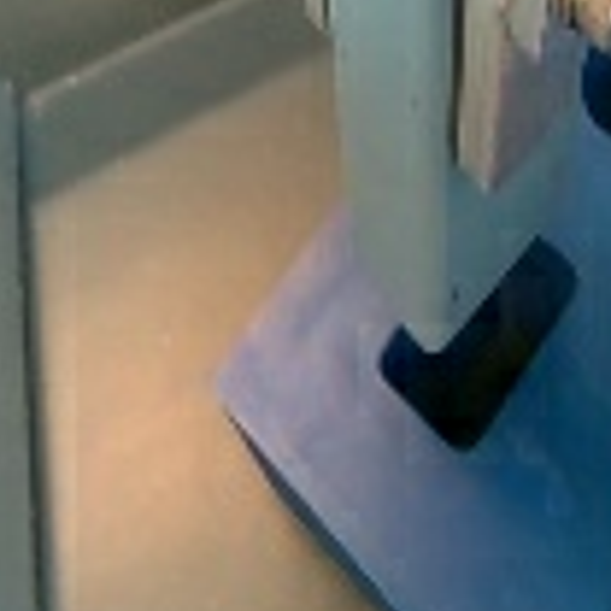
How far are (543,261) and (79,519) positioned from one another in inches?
5.74

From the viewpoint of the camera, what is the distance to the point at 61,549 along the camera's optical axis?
27.3cm

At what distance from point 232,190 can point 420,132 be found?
0.555ft

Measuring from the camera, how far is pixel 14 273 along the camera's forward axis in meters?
0.31

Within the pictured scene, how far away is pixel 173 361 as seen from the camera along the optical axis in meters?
0.29

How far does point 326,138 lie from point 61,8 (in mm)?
105

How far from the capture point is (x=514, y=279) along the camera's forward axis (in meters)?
0.23

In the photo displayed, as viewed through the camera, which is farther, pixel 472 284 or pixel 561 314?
pixel 561 314

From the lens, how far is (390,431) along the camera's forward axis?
0.668 feet

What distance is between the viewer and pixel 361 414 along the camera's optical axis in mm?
207

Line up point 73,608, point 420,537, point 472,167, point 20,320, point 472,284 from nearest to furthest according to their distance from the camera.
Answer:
point 472,167 → point 472,284 → point 420,537 → point 73,608 → point 20,320

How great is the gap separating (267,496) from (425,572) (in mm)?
79

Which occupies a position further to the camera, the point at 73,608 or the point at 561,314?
the point at 73,608

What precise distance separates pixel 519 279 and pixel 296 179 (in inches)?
3.63

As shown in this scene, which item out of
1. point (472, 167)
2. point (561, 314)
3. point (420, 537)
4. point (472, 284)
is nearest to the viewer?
point (472, 167)

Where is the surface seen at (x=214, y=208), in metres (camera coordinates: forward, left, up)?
(0.302, 0.029, 0.024)

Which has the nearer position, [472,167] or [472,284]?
[472,167]

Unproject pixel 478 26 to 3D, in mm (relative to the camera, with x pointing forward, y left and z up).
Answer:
(120, -23, 28)

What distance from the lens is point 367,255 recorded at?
0.18 metres

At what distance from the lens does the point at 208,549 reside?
0.26 m

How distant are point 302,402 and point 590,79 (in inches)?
3.83

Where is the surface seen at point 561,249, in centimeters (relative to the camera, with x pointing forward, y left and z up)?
(20.7, -5.9, 1.0)

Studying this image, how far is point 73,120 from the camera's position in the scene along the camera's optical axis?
1.096ft
